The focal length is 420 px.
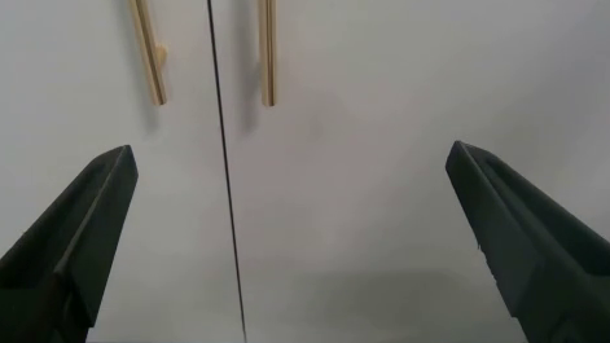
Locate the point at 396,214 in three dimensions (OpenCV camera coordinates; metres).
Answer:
(0.087, 0.041, 0.409)

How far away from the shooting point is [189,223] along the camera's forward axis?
0.40 metres

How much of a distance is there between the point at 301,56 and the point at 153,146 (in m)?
0.14

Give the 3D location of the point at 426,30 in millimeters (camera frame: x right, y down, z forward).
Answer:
(77, -90, 278)

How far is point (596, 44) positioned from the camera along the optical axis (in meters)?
0.29

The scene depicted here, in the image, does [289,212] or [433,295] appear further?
[433,295]

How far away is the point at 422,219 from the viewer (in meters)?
0.42

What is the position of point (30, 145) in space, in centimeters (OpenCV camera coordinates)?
(-22.3, -2.1, 32.0)

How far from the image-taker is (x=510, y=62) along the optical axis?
30.0 cm

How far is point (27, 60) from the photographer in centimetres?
26.9

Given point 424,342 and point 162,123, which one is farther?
point 424,342

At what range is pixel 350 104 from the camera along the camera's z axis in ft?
1.03

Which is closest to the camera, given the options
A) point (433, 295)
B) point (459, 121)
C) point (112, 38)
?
point (112, 38)

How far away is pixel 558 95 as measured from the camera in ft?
1.06

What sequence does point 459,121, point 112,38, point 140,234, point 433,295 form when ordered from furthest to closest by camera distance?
point 433,295 → point 140,234 → point 459,121 → point 112,38

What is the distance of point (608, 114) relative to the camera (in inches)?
13.32

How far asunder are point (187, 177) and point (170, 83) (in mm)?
96

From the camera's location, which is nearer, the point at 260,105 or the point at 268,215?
the point at 260,105

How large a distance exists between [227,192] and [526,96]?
0.811ft

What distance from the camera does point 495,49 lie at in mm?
292

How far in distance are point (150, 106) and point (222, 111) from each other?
0.05 metres

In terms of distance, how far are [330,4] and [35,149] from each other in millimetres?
258

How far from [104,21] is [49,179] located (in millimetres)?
169
